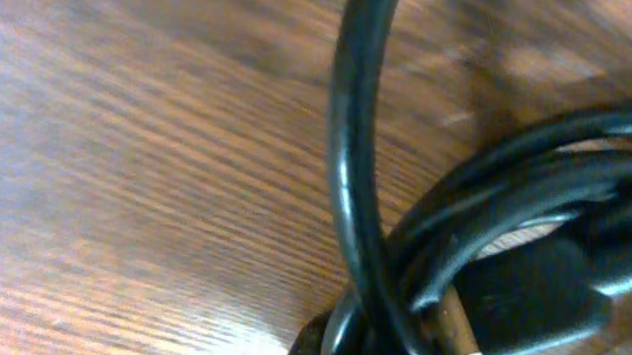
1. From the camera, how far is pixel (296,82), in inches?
3.0 in
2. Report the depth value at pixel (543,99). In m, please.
0.080 m
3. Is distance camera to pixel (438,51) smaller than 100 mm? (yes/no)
yes
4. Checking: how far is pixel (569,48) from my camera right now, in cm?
7.7 cm
